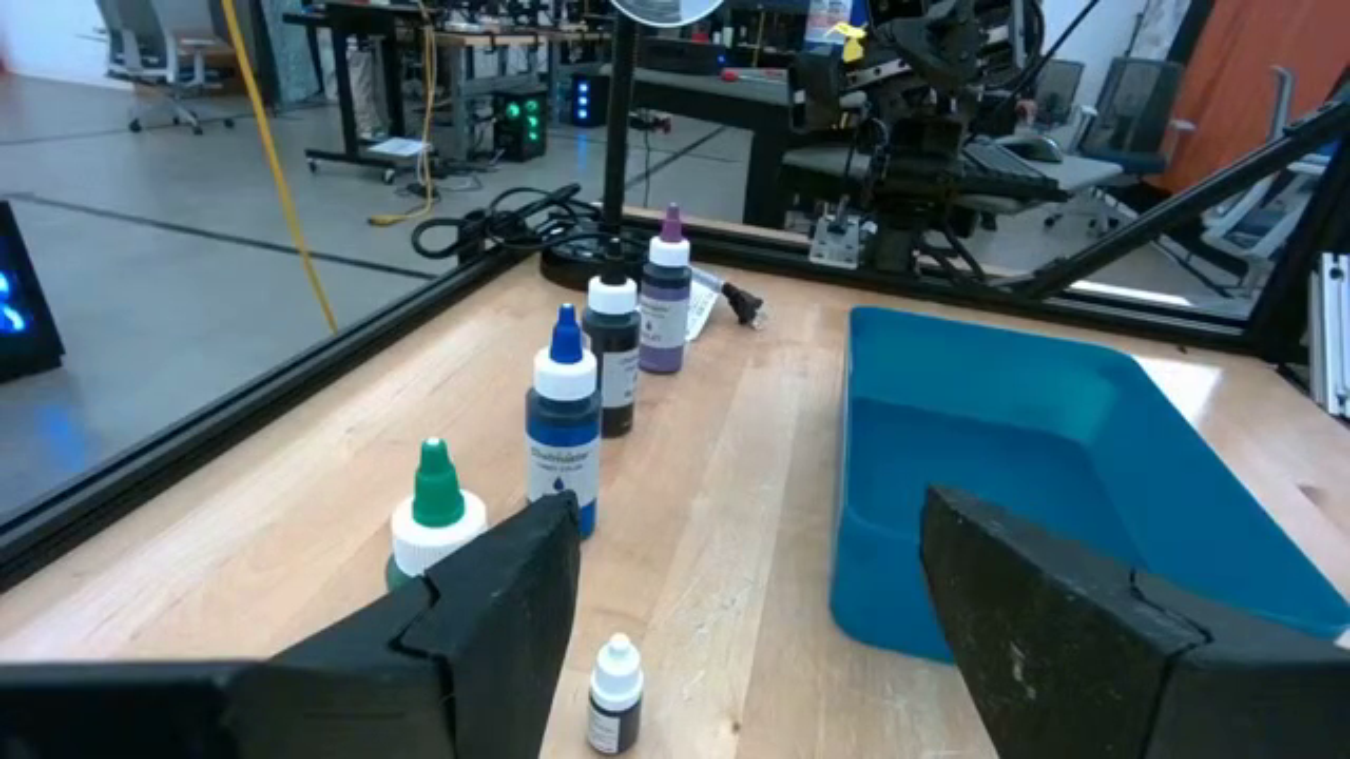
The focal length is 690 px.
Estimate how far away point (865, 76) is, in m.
0.528
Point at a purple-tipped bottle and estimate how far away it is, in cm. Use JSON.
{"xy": [667, 275], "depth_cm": 47.4}
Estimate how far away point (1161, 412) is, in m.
0.411
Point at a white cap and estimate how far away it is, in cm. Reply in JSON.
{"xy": [616, 675], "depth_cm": 23.9}
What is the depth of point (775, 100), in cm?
103.6
